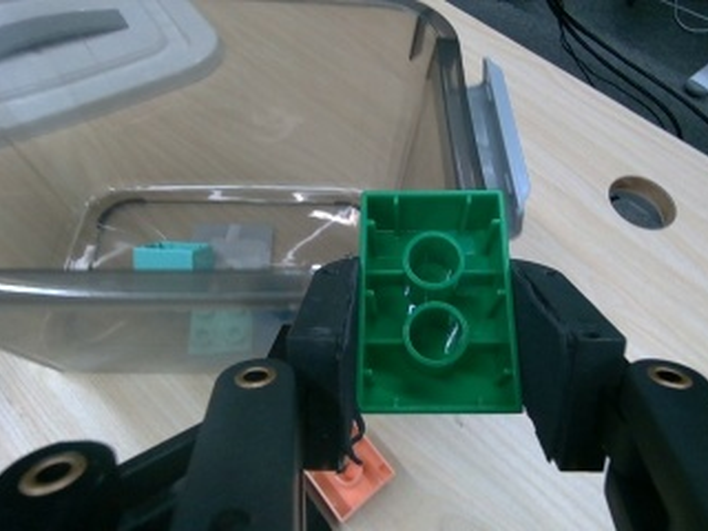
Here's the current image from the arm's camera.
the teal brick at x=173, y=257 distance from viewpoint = 26.7 centimetres
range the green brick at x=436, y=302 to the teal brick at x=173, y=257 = 20.6 centimetres
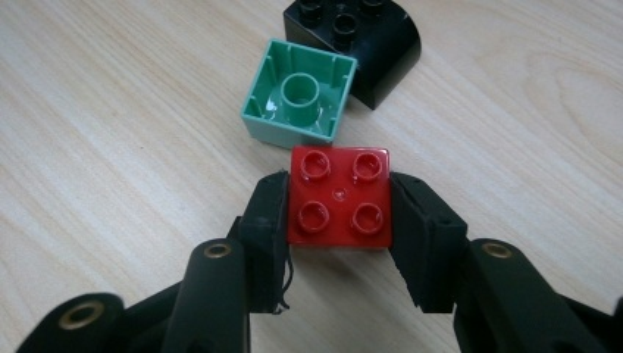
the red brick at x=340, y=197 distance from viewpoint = 9.0 centimetres
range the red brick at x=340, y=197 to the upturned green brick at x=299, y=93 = 4.8 centimetres
